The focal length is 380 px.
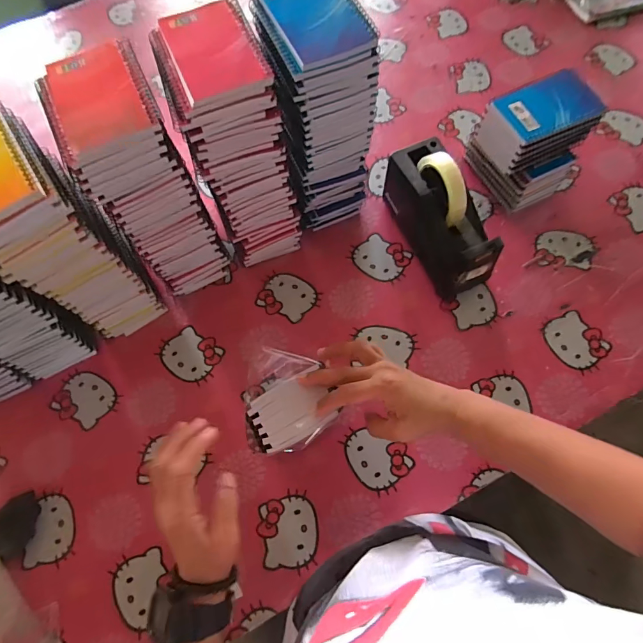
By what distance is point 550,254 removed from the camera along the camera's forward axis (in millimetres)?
585

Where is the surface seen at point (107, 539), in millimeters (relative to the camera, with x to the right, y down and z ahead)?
(-269, 276, 453)

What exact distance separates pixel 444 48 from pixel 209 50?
0.559m

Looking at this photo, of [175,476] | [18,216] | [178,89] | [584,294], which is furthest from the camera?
[584,294]

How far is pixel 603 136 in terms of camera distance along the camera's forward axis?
2.182ft

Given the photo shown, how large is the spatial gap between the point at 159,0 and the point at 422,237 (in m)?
0.792

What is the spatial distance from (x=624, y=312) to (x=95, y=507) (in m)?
0.765

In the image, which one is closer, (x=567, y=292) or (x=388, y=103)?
(x=567, y=292)

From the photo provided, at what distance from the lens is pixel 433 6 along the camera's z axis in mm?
810

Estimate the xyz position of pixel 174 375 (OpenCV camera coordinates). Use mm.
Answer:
(-209, 79, 528)

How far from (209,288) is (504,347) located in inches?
17.14

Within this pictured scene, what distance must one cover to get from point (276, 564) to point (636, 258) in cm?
65.2

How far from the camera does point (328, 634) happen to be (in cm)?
24.5

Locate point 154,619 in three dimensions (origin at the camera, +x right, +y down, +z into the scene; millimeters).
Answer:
(-138, 247, 295)

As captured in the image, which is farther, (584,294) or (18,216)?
(584,294)

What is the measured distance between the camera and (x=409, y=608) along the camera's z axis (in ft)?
0.789

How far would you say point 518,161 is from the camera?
54.2 centimetres

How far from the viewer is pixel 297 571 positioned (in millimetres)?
431

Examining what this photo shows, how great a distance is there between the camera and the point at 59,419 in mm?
509

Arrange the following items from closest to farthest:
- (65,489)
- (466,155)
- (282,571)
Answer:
1. (282,571)
2. (65,489)
3. (466,155)

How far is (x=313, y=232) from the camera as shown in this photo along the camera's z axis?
61.3 centimetres

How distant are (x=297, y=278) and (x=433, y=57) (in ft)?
1.711

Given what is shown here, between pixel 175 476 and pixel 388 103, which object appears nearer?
pixel 175 476
